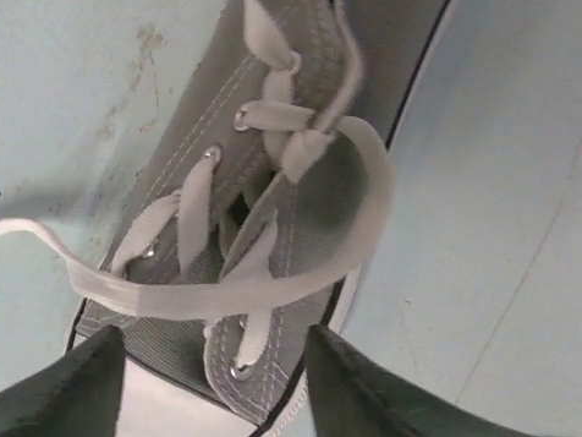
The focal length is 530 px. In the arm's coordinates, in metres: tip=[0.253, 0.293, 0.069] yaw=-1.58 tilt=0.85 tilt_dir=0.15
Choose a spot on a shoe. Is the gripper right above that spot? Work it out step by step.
Shoe: at (258, 206)
Where the gripper would land: (222, 328)
Gap right in the image ≈ 0.013 m
Gap up in the image ≈ 0.037 m
Image right, in the arm's axes = (cos(yaw), sin(yaw)) = (cos(-1.58), sin(-1.58)) = (-0.009, -1.000)
Image up, in the arm's axes = (-sin(yaw), cos(yaw)) = (1.000, -0.009)
Move = gap right × image right + gap up × image up = 0.013 × (-0.009, -1.000) + 0.037 × (1.000, -0.009) = (0.037, -0.013) m
Goal = tip + move = (0.253, 0.293) + (0.037, -0.013) = (0.290, 0.280) m
Length of the move = √(0.037² + (-0.013)²) = 0.039 m
Lined up (within 0.02 m)? 0.039 ≥ 0.02, so no
